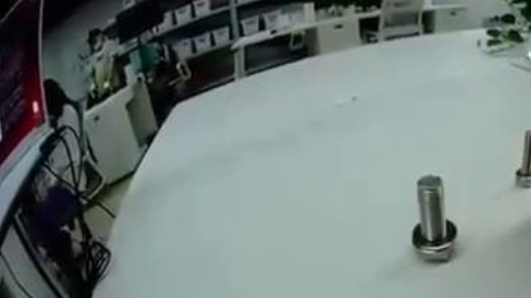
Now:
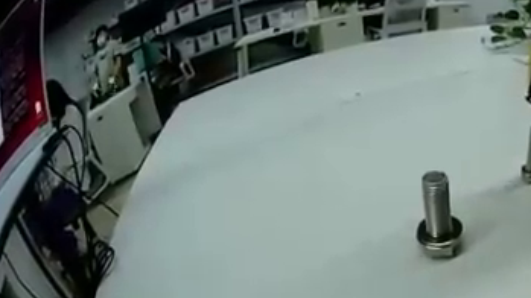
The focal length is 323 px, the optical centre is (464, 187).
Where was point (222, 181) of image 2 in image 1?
[219, 184]
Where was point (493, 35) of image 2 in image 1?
[489, 39]
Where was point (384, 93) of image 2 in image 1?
[379, 97]
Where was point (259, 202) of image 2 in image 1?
[255, 205]
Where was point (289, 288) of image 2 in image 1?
[285, 290]
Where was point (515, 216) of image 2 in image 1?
[509, 220]
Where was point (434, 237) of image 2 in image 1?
[429, 241]
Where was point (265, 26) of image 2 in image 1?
[262, 28]
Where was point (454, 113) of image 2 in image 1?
[449, 117]
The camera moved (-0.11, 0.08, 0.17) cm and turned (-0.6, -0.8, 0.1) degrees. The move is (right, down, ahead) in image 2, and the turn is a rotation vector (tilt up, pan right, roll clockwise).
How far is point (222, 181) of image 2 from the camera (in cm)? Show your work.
Match in image 1: (219, 184)
Lens distortion: too large to triangulate
Estimated depth: about 34.6 cm
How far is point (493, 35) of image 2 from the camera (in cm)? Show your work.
Match in image 1: (489, 39)
Lens distortion: too large to triangulate
Estimated depth: about 83.9 cm
